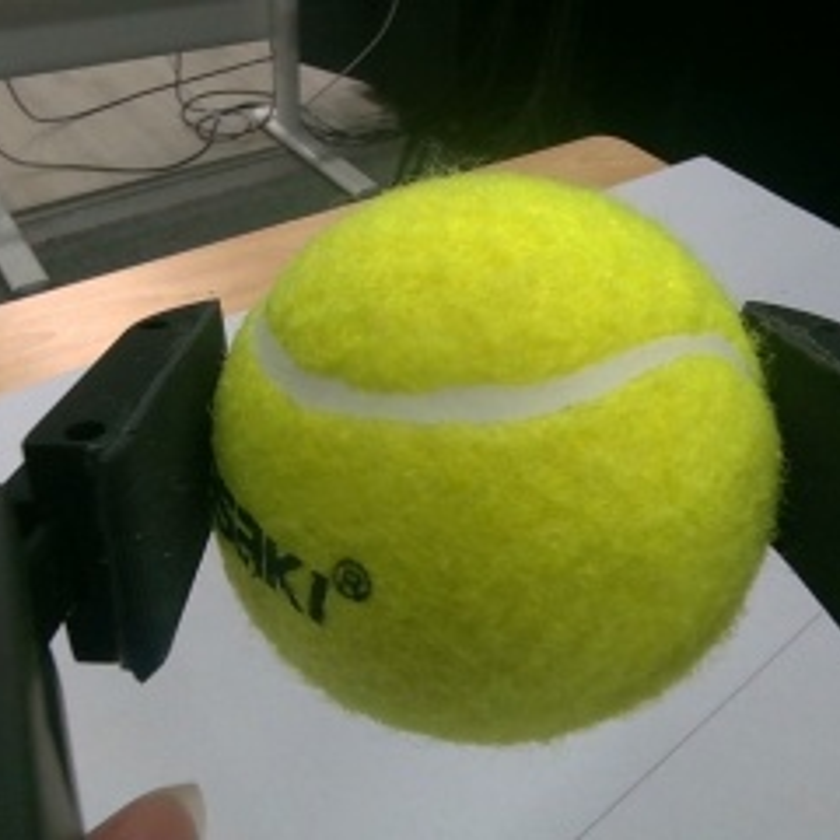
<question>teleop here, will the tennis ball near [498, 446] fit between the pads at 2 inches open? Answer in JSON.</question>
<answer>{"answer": false}</answer>
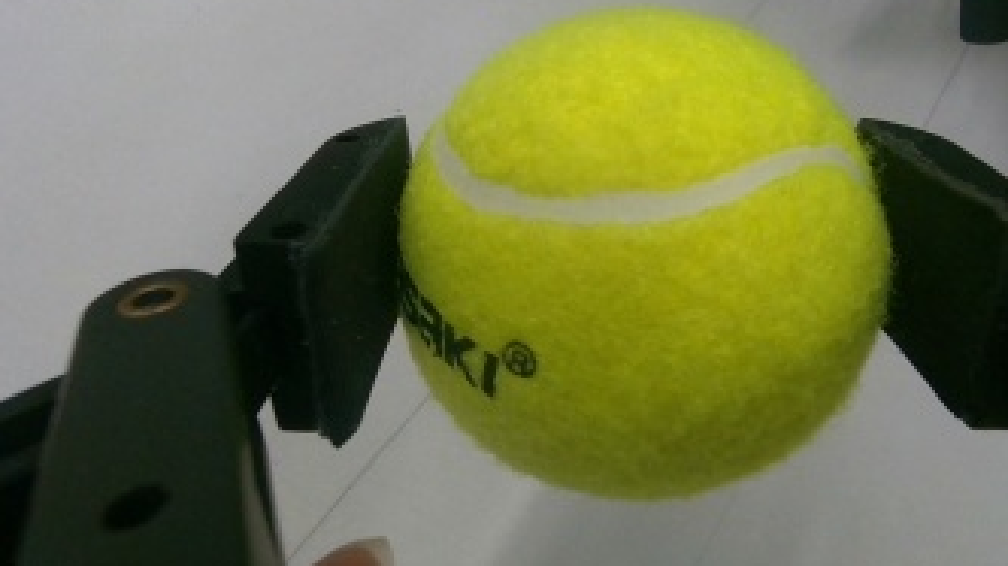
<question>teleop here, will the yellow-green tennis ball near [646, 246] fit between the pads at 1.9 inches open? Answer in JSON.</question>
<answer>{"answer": false}</answer>
